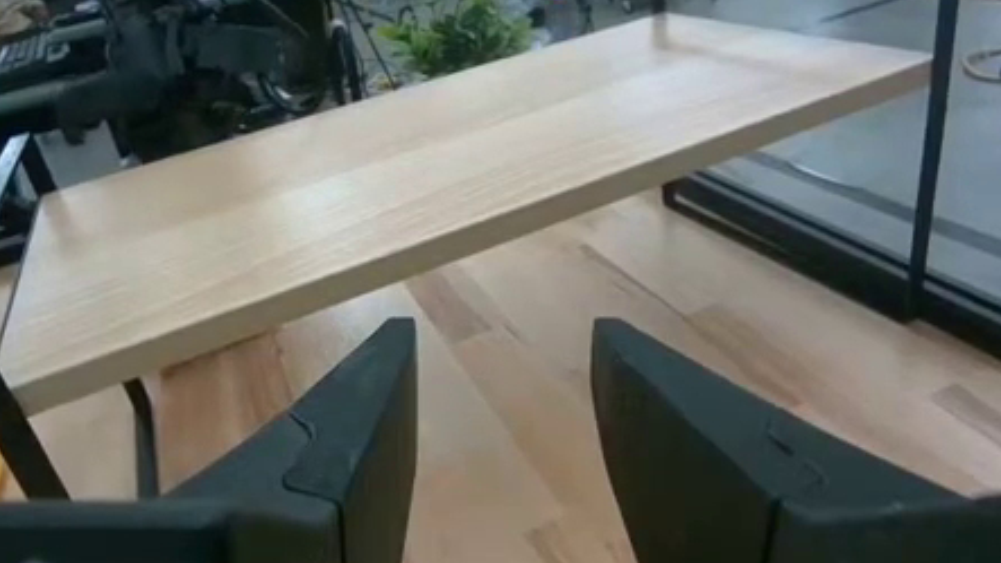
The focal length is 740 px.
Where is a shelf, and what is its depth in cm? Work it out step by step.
Location: (455, 166)
Endpoints: (13, 314), (821, 38)
Apparent span = sqrt((821 - 13)^2 + (314 - 38)^2) = 854 px
Real span ≈ 39.2 cm
Depth = focal length * real span / apparent span = 740 * 39.2 / 854 = 34.0 cm
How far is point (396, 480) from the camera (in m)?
0.083
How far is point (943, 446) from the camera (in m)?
0.313
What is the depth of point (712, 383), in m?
0.081
